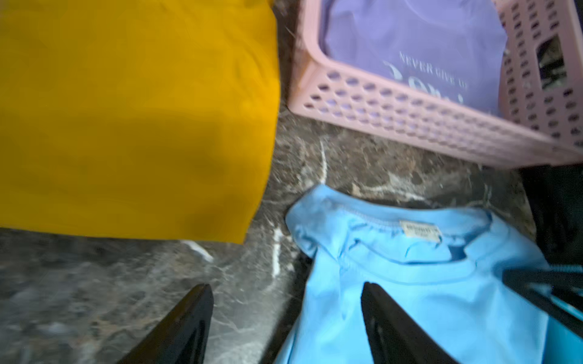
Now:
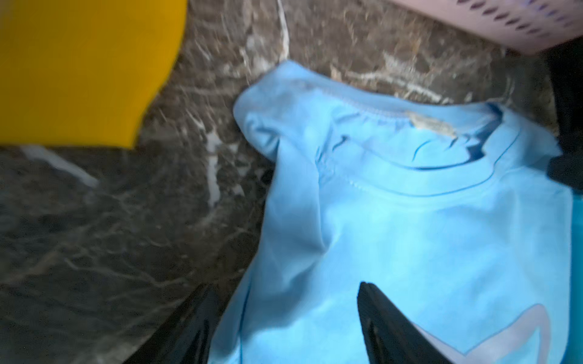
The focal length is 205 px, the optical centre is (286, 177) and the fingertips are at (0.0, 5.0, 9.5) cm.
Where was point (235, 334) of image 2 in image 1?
out of view
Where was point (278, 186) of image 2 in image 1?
[314, 275]
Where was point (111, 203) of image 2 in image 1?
[218, 273]
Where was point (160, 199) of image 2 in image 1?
[245, 271]
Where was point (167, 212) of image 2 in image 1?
[247, 280]
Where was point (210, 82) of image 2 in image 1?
[279, 197]
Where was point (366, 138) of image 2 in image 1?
[371, 241]
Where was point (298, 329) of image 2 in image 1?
out of view
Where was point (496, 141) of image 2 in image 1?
[479, 246]
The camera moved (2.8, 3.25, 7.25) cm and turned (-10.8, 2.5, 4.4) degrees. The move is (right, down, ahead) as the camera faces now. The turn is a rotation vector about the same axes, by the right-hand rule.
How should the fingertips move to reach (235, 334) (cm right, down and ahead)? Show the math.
In image 1: out of view, so can't triangulate
Depth ≈ 10.0 cm
Right of the camera ≈ -2.5 cm
Down from the camera ≈ 7.2 cm
Offset = (right, down, depth) − fingertips = (-2.5, 7.2, 10.0) − (0.0, 5.0, 9.5) = (-2.5, 2.2, 0.5) cm
Between the fingers? no
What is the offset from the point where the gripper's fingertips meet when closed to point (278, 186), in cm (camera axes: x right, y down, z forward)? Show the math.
In image 1: (314, 275)
Lens distortion: small, but non-square pixels can throw off triangulation
Depth ≈ 10.9 cm
Right of the camera = (x − centre x) × depth / focal length = (278 − 286) × 10.9 / 205 = -0.4 cm
Down from the camera = (y − centre y) × depth / focal length = (186 − 177) × 10.9 / 205 = 0.5 cm
Offset = (right, down, depth) − fingertips = (-0.4, 0.5, 10.9) − (0.0, 5.0, 9.5) = (-0.4, -4.5, 1.4) cm
Between the fingers? no
